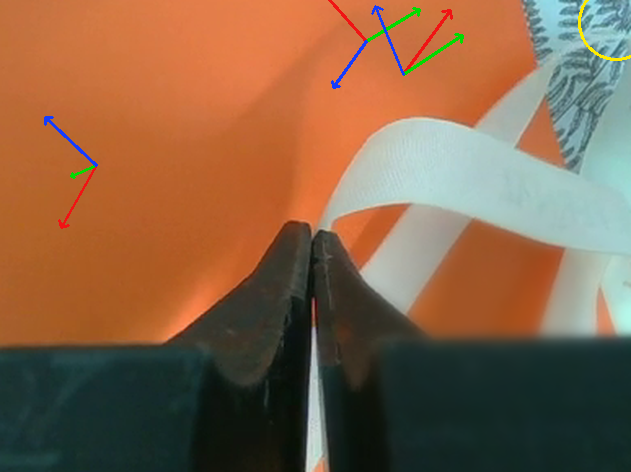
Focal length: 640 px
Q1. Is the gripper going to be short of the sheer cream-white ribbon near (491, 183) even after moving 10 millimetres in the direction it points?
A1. Yep

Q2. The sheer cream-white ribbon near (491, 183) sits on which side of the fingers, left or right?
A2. Right

